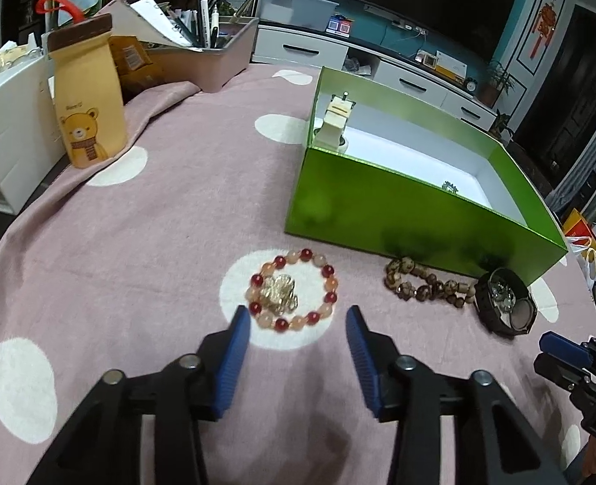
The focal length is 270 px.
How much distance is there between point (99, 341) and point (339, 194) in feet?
0.552

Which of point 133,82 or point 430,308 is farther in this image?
point 133,82

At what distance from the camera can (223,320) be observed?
143 mm

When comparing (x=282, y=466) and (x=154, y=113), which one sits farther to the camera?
(x=154, y=113)

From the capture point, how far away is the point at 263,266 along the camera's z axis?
17.0 cm

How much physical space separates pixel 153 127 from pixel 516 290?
0.404m

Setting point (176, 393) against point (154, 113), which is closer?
point (176, 393)

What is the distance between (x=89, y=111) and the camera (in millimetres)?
153

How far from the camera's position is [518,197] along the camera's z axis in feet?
0.802

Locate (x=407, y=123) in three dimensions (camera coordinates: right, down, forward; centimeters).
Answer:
(14.2, -15.4, 30.1)

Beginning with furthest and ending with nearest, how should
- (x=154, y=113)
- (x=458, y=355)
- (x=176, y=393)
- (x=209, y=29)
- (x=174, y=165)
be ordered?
1. (x=209, y=29)
2. (x=154, y=113)
3. (x=174, y=165)
4. (x=458, y=355)
5. (x=176, y=393)

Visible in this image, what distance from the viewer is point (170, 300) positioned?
142mm

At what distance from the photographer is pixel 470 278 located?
208mm

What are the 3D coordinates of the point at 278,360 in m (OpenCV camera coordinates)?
(-0.010, 0.065, 0.137)

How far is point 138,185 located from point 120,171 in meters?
0.031

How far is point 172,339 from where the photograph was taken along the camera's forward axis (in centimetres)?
12.9

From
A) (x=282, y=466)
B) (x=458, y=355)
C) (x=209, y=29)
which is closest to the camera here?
(x=282, y=466)

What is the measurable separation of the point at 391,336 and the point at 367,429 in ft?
0.208

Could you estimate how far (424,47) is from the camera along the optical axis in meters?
1.527

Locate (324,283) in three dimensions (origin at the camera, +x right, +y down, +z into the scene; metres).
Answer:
(0.017, 0.027, 0.174)

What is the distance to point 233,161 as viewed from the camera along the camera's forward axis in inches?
9.08

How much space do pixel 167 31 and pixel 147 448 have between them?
0.384 m

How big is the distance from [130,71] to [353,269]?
0.342 meters
